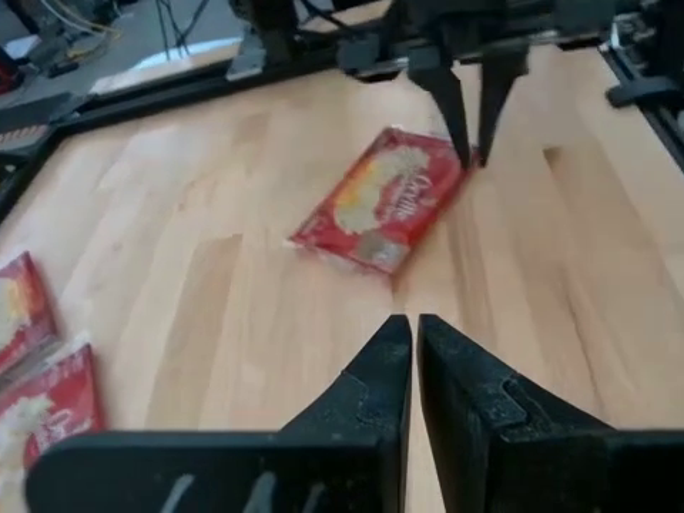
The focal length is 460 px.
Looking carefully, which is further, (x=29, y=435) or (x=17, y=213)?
(x=17, y=213)

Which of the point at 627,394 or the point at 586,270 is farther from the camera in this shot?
the point at 586,270

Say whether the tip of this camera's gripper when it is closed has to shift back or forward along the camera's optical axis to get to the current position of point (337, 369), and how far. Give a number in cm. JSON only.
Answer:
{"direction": "forward", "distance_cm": 20.8}

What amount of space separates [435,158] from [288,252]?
0.511 feet

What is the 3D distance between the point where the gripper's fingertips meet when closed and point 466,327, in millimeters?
211

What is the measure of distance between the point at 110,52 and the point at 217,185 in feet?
12.760

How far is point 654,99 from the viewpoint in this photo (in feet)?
1.291

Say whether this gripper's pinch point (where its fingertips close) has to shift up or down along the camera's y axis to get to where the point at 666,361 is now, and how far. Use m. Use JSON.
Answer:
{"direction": "down", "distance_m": 0.040}

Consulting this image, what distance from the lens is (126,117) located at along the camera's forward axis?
0.681 metres

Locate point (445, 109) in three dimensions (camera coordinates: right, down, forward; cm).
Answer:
(7.3, -10.4, 32.0)

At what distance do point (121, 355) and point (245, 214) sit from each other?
0.165 metres

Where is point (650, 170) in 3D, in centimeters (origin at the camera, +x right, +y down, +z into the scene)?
(24.2, -6.8, 34.5)

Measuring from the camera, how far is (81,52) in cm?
376.8

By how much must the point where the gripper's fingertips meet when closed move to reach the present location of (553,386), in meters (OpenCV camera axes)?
(0.107, 0.057, 0.154)

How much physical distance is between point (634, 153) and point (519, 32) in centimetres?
16.0

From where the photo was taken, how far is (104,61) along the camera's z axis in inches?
140.70

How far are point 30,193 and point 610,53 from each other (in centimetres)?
71.2

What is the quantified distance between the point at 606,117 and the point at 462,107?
0.171m

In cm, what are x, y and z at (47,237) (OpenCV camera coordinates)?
(-33.1, -2.2, 54.0)

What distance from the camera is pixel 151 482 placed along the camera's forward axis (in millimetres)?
37

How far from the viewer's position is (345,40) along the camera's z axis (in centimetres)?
61.2

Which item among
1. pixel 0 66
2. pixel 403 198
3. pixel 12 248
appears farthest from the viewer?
pixel 0 66

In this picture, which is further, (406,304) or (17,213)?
(17,213)

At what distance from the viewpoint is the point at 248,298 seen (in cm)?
38.5

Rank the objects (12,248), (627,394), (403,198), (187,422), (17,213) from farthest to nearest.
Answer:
1. (17,213)
2. (12,248)
3. (403,198)
4. (187,422)
5. (627,394)

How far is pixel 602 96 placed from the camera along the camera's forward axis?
0.418 meters

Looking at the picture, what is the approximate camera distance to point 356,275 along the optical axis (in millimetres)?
365
